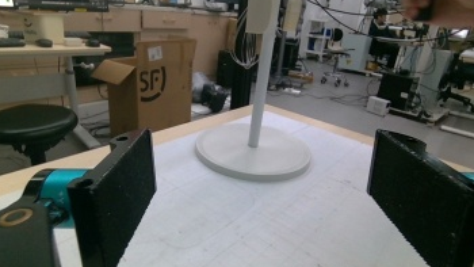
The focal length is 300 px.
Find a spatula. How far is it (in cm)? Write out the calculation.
Position in the image: (259, 6)
Edges: (248, 0), (271, 2)
Apparent size = √((271 - 248)² + (2 - 0)²) = 23 px
True size ≈ 3.5 cm
Depth = focal length · true size / apparent size = 300 · 3.5 / 23 = 45.7 cm
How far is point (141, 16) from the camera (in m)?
2.760
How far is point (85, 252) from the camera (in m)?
0.066
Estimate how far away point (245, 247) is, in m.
0.320
